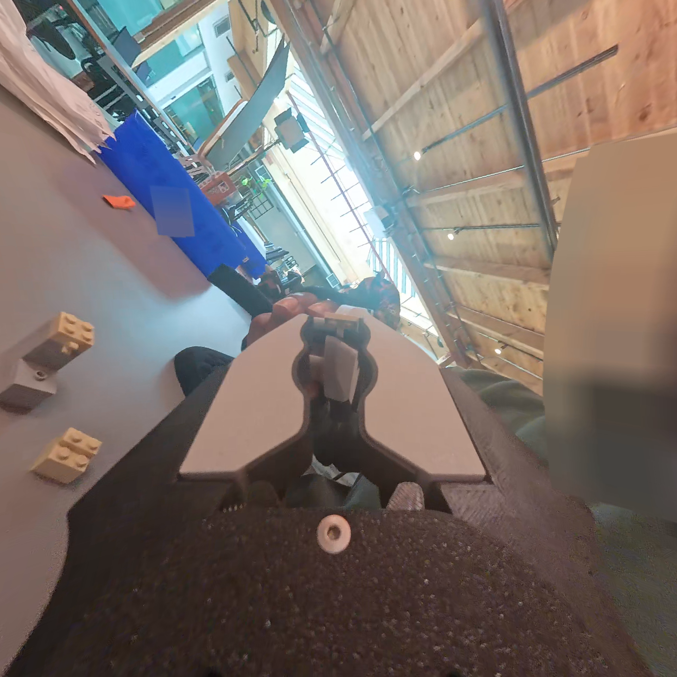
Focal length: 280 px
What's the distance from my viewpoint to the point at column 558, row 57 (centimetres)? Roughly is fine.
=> 210 centimetres
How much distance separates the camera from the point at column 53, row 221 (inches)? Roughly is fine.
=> 10 inches
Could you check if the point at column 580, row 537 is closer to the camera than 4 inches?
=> Nope
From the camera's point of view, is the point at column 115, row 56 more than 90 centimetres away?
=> Yep
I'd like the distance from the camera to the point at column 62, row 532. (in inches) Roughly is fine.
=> 5 inches
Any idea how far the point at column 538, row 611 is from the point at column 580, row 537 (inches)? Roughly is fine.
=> 9 inches
